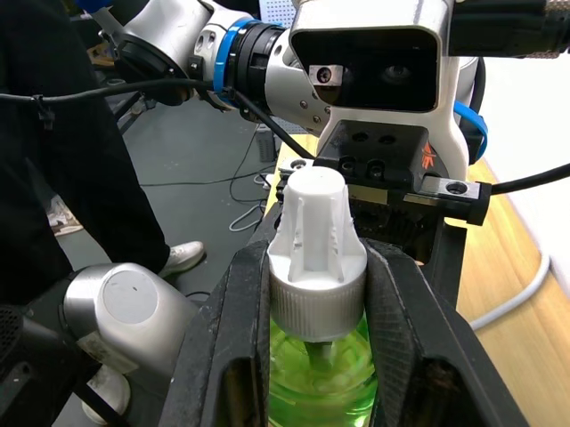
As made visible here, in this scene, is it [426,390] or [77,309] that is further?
[77,309]

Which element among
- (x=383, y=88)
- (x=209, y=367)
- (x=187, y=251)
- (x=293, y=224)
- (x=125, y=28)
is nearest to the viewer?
(x=209, y=367)

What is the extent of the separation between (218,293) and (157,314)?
0.888 ft

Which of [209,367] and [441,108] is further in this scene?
[441,108]

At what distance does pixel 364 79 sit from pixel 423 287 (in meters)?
0.08

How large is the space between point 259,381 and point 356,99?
0.10 m

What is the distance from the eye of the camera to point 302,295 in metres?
0.08

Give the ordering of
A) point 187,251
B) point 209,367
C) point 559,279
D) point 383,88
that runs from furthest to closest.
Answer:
point 187,251, point 559,279, point 383,88, point 209,367

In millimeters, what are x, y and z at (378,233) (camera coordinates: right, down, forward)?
(38, 7, 139)

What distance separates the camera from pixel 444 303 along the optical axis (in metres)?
0.07

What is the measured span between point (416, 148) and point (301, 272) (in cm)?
6.7

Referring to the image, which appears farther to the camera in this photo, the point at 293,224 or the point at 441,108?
the point at 441,108

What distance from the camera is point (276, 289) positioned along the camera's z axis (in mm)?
87

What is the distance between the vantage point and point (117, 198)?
879 mm

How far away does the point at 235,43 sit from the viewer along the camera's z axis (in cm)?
23.1

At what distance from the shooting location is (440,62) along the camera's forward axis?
0.10 metres

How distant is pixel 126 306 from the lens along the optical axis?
302mm

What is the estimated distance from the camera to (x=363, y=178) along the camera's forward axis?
12.0 centimetres

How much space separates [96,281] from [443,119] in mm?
301

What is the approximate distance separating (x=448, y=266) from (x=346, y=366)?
50 millimetres

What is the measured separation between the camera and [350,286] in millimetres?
84

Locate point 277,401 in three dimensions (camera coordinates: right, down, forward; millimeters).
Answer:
(-2, 55, 103)

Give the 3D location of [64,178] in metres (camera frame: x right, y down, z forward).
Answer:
(-0.523, -0.091, 0.817)
